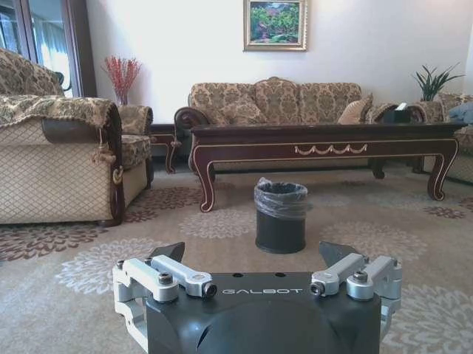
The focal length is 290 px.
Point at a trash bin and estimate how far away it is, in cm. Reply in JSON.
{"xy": [281, 202], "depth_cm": 117.4}
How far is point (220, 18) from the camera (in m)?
3.458
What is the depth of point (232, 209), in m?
1.840
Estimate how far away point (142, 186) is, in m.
2.146
